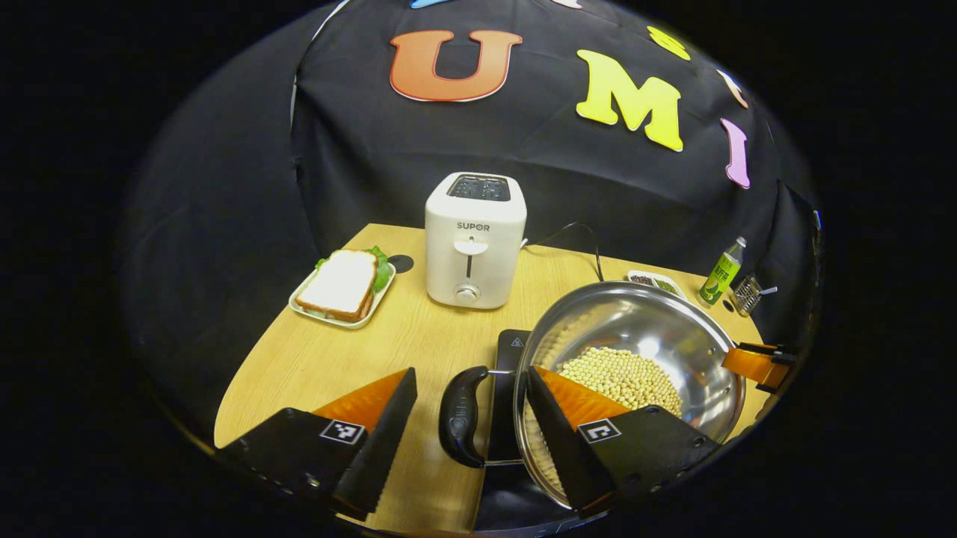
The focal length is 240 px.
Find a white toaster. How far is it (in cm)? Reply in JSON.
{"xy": [476, 214], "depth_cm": 24.1}
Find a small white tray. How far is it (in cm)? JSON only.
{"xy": [380, 294], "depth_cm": 32.4}
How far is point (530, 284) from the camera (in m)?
0.392
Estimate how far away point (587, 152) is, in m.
0.460
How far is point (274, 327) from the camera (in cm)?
24.4
